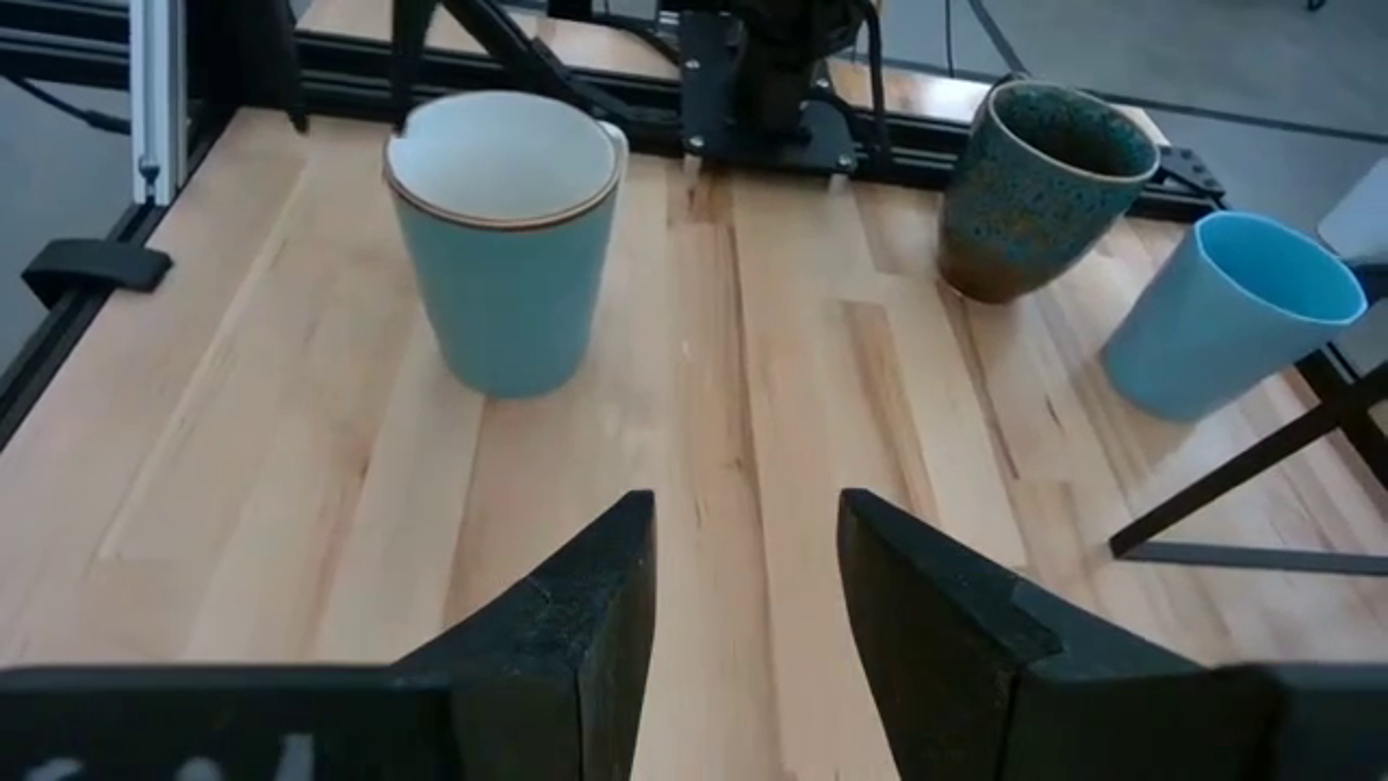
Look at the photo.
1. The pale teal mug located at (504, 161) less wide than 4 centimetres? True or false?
false
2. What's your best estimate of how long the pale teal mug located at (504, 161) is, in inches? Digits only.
5.2
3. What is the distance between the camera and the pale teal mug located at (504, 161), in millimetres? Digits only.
287
